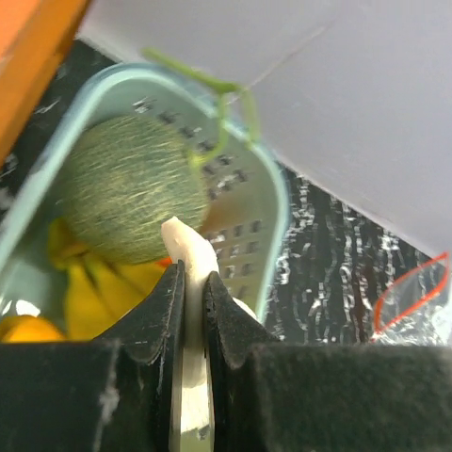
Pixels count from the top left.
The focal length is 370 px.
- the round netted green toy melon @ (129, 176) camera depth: 0.25 meters
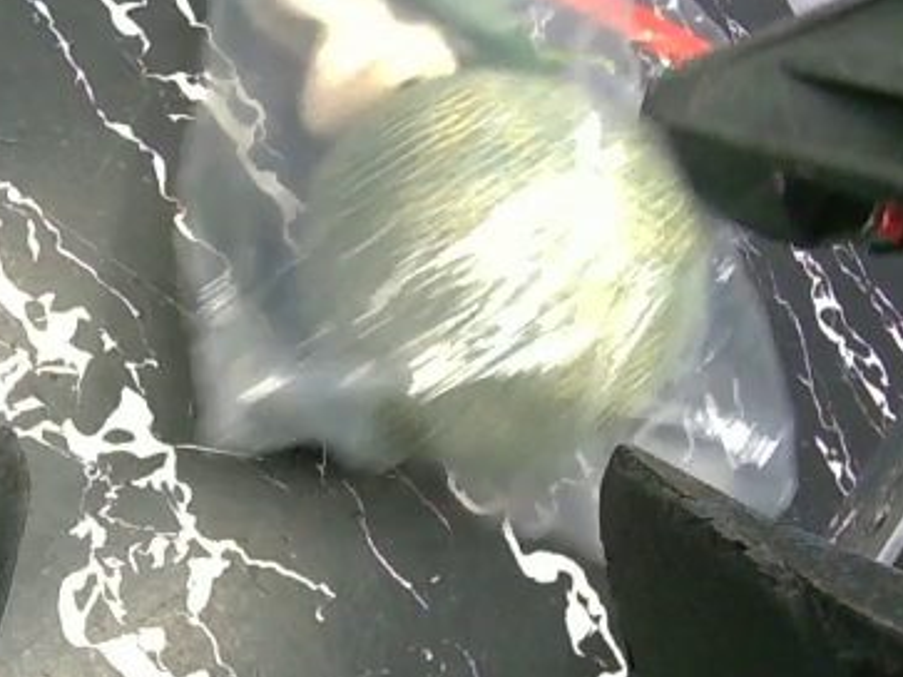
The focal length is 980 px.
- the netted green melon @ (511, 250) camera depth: 0.25 meters
